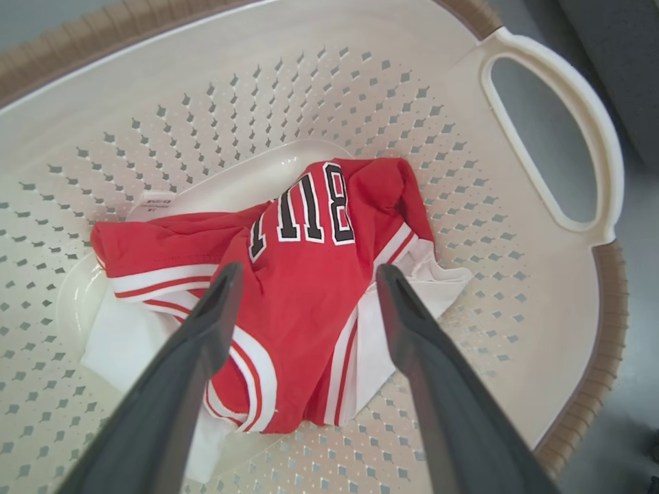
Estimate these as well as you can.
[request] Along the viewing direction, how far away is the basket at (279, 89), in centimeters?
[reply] 22 cm.
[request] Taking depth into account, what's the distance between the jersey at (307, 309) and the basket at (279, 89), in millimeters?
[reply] 146 mm.
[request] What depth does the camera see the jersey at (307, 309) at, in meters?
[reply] 0.19 m.
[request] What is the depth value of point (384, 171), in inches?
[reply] 9 in.
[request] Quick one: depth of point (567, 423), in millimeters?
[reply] 140 mm.
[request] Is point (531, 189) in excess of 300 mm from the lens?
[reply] Nope.
